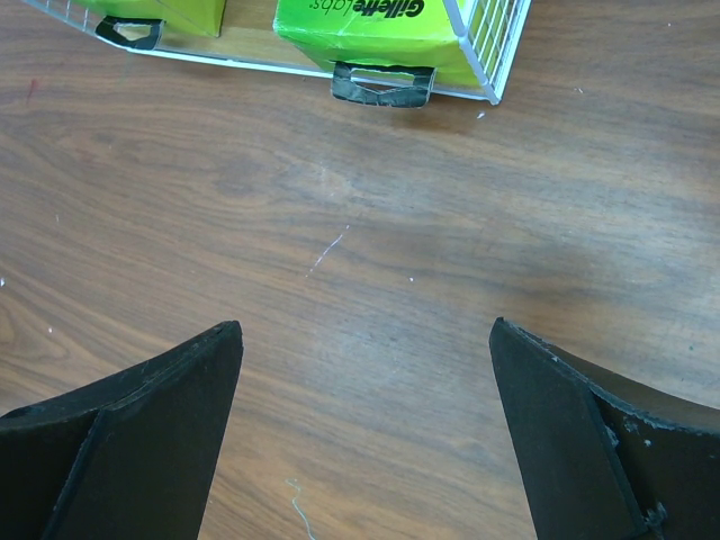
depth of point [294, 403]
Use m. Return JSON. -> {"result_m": 0.296}
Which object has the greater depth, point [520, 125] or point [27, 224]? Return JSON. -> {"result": "point [27, 224]"}
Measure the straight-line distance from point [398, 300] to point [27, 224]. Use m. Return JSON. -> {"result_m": 0.379}
